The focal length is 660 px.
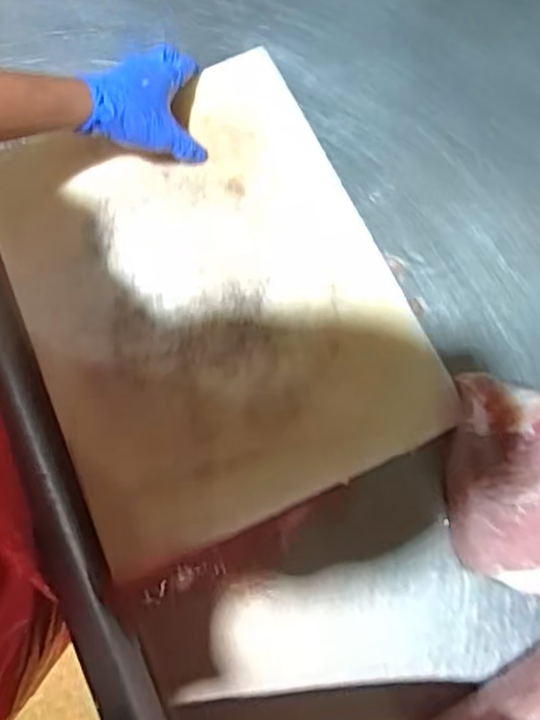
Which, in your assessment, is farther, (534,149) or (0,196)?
(534,149)

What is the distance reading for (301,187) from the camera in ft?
1.912

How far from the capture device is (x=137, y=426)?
1.822 ft

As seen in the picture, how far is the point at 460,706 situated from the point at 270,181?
41.4 centimetres

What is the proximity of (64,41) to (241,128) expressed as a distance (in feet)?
0.720

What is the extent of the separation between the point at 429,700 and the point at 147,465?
0.862 ft

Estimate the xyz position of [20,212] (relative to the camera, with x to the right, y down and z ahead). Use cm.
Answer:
(-22.8, -13.5, 56.0)

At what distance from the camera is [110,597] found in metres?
0.543

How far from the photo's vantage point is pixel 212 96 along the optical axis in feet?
1.921

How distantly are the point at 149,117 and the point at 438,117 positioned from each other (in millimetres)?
290

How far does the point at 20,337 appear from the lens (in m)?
0.600

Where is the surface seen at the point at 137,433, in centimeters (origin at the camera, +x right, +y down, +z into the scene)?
(-11.1, 5.3, 55.5)

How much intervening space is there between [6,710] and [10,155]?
45.0cm

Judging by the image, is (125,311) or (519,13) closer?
(125,311)

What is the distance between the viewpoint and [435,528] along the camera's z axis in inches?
23.05

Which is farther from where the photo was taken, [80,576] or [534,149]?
[534,149]

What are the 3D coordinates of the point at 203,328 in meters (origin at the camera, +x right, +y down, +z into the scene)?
(-0.060, -0.032, 0.568)

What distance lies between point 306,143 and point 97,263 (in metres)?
0.222

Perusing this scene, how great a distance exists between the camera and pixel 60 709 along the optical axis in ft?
4.512

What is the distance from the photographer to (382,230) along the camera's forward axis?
0.616m

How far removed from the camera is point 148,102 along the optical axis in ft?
1.656
